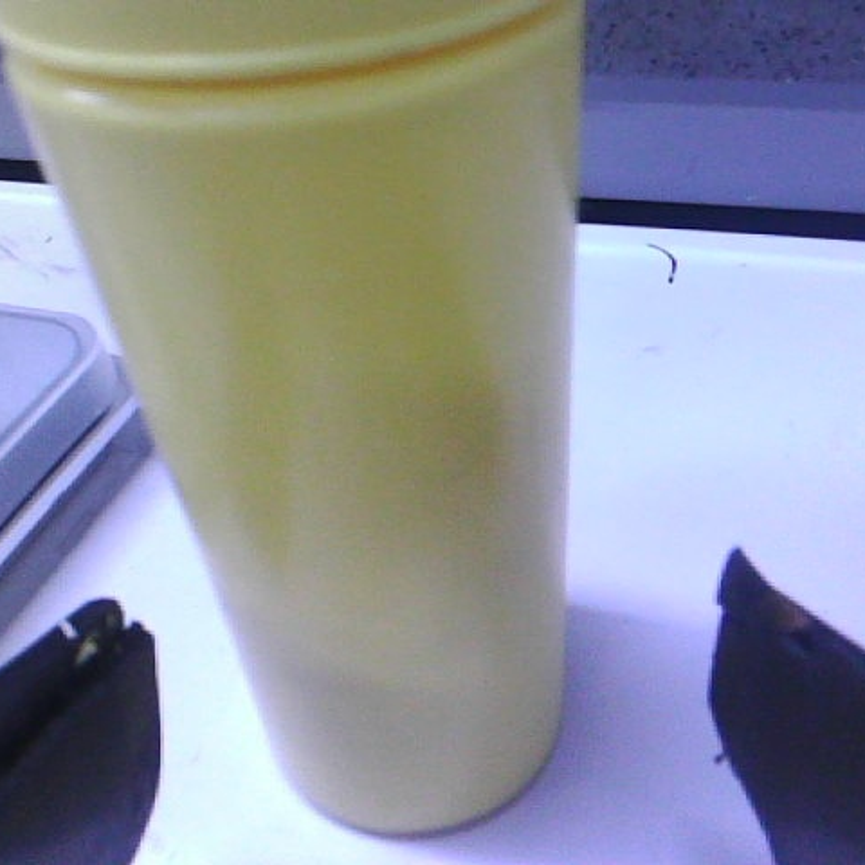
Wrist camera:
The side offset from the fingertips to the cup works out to 1 centimetre to the left.
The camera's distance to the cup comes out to 8 centimetres.
